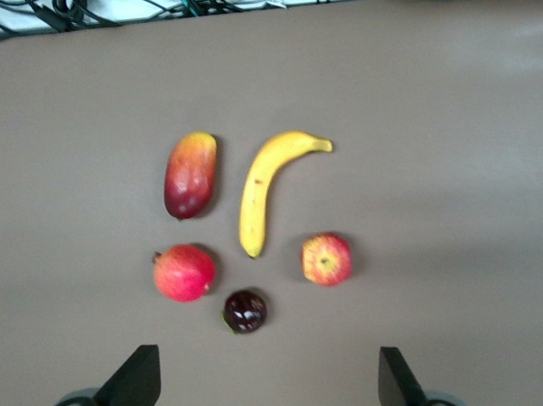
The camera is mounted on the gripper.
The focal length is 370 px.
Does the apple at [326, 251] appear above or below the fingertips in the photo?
In the photo, the apple at [326, 251] is above the fingertips.
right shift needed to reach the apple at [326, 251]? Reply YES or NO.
YES.
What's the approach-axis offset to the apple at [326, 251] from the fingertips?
12.1 inches along the approach axis.
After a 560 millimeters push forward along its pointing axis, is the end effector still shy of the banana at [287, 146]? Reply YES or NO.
NO.
